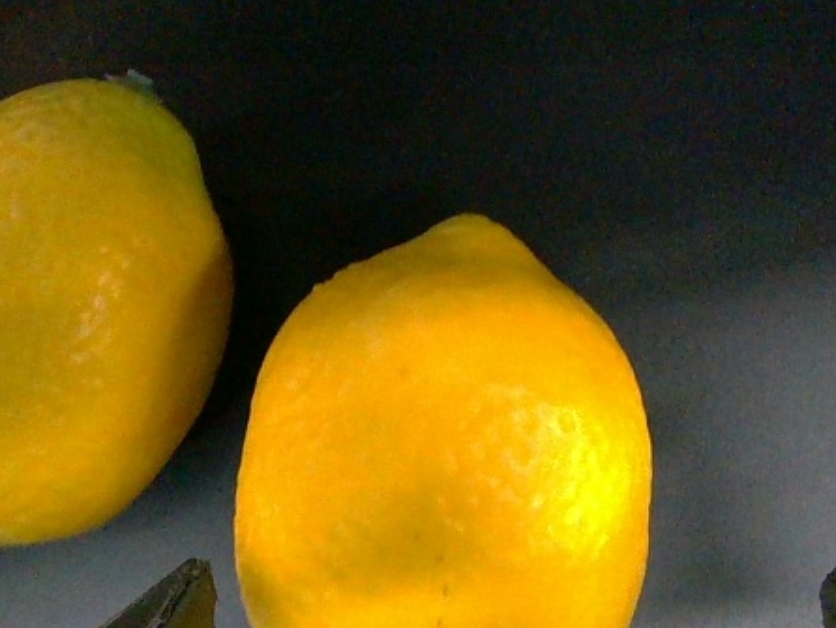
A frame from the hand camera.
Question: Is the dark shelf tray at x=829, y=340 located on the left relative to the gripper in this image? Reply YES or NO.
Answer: NO

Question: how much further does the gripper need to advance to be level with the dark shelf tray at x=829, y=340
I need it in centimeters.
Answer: About 5.5 cm along the axis.

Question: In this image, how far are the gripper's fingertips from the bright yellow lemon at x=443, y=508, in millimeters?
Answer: roughly 18 mm

